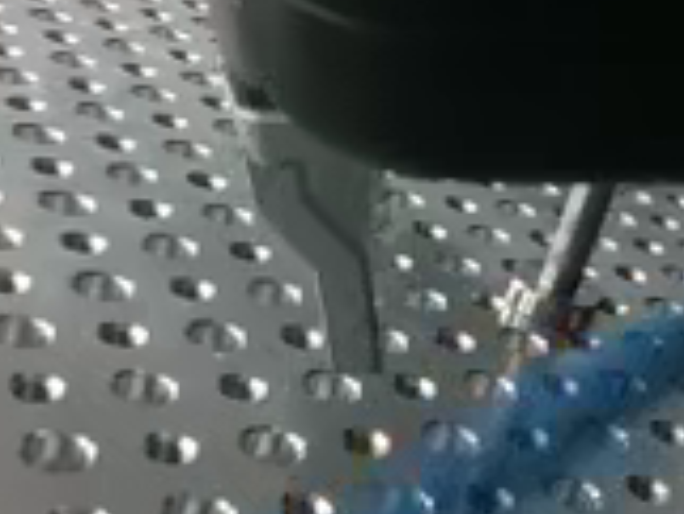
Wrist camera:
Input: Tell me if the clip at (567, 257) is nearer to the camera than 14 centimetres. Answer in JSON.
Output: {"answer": false}
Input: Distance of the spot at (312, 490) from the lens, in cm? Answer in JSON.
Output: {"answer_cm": 17.3}
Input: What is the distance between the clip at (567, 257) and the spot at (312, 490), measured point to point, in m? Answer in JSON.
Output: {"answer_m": 0.083}
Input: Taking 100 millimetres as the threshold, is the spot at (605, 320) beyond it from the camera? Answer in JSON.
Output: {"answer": true}
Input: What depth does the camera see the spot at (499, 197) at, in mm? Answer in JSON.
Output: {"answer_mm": 287}
